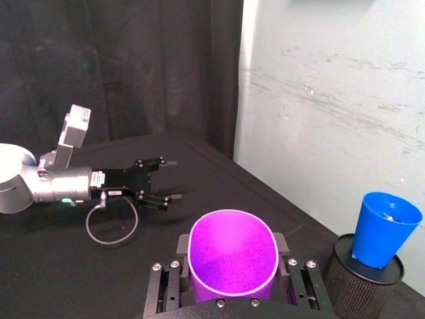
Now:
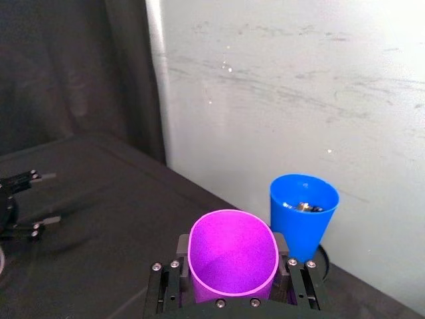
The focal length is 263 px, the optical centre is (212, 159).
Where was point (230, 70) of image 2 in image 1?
[312, 92]
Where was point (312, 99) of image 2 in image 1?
[392, 129]
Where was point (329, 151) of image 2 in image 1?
[402, 179]
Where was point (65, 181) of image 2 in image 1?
[164, 169]
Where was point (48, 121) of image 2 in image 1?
[149, 117]
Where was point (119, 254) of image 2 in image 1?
hidden
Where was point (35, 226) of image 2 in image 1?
[166, 199]
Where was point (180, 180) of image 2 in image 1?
[259, 183]
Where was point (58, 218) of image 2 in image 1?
[180, 196]
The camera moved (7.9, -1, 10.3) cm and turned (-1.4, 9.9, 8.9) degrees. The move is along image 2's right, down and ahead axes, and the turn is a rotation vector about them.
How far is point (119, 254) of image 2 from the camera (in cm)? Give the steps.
Match in image 1: hidden, so can't triangulate
Depth by eye: about 40.0 cm
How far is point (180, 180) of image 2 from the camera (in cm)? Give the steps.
Match in image 1: (259, 183)
Lens distortion: small
Corrected for the turn = (259, 183) rotated by (1.4, -9.9, -8.9) degrees = (216, 172)
Disparity in x = 216 - 180 = 36 px
Pixels from centre = 216 - 212 = 4 px
Depth = (focal length * move right - pixels from centre * move ahead) / disparity = (263 * 7.9 - 4 * 10.3) / 36 = (2077.7 - 41.2) / 36 = 2036.5 / 36 = 56.6 cm
